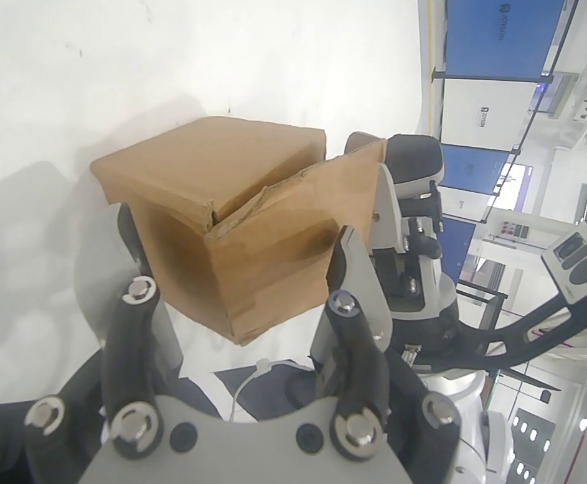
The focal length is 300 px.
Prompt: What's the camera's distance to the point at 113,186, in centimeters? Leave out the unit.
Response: 12.2

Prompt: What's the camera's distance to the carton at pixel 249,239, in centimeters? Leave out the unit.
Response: 10.4

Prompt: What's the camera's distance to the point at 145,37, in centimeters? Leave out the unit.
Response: 13.1

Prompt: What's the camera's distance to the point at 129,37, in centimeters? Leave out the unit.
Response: 12.5

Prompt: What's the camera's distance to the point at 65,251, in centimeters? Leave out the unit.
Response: 12.8

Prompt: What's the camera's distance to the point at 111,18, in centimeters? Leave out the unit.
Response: 11.5

